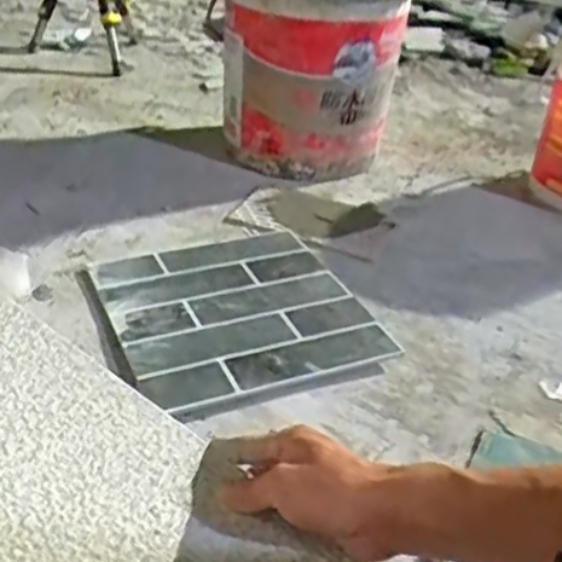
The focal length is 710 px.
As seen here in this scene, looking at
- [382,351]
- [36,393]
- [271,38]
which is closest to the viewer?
[36,393]

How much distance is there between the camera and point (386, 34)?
3.702 ft

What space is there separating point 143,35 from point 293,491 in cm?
163.4

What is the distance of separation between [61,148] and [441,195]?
2.083ft

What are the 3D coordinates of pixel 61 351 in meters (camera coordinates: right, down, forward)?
(-0.198, 0.063, 0.632)

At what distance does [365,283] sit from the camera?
3.036ft

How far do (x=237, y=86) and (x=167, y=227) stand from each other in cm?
29.7

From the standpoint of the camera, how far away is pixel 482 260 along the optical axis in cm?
98.0

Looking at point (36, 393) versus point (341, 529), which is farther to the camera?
point (36, 393)

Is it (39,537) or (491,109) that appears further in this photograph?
(491,109)

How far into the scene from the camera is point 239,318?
82.1 cm

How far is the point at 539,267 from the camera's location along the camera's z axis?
1001 mm

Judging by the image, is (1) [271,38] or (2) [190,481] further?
(1) [271,38]

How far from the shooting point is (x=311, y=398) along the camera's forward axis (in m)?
0.737

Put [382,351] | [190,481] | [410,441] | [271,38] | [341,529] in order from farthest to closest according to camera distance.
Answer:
1. [271,38]
2. [382,351]
3. [410,441]
4. [190,481]
5. [341,529]

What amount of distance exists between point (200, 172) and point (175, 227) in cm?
19.7

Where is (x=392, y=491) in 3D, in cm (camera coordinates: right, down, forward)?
(6.9, 13.1, 44.3)

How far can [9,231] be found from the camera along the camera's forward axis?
1.006 m

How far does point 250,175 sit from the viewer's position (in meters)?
1.207

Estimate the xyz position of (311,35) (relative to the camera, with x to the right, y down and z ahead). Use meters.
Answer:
(0.045, -0.369, 1.090)

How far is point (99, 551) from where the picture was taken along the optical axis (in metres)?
0.459

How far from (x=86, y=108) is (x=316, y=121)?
532 mm

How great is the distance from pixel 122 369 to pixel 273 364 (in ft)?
0.529
